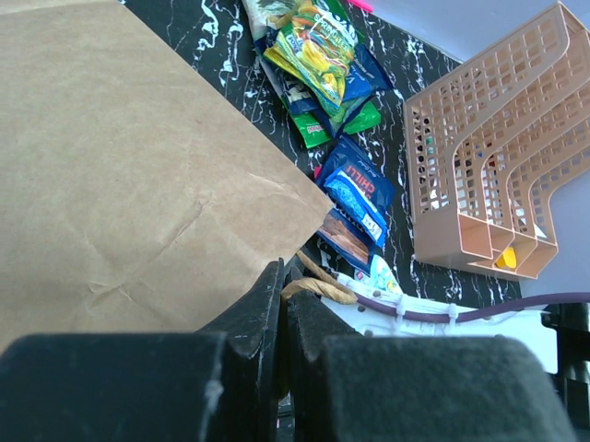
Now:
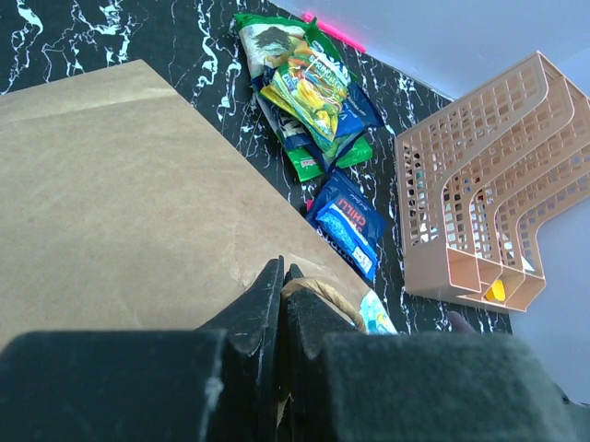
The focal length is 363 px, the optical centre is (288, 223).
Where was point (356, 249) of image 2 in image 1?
[365, 216]
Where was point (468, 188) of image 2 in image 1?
[480, 153]
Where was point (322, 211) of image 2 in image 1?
[330, 178]
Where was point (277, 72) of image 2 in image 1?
[281, 32]
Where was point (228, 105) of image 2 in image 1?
[230, 69]
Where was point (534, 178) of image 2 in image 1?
[548, 141]
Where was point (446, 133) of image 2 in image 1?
[458, 96]
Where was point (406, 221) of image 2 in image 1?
[415, 188]
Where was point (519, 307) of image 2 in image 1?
[530, 274]
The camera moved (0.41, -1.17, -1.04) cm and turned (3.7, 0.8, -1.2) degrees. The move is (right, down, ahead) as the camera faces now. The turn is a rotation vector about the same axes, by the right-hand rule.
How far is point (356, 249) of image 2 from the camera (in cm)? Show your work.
In image 1: (365, 216)
Lens distortion: small
Without the rotation = (365, 216) rotated by (-3.7, -0.8, 1.2) degrees = (360, 241)
Shift in y = 241 - 249 = -8 px, too small to triangulate
Depth: about 53.1 cm
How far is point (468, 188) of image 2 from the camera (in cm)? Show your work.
In image 1: (480, 153)
Lens distortion: small
Without the rotation = (480, 153) rotated by (-3.7, -0.8, 1.2) degrees = (473, 181)
Shift in y = 181 - 188 = -7 px, too small to triangulate
Depth: about 65.4 cm
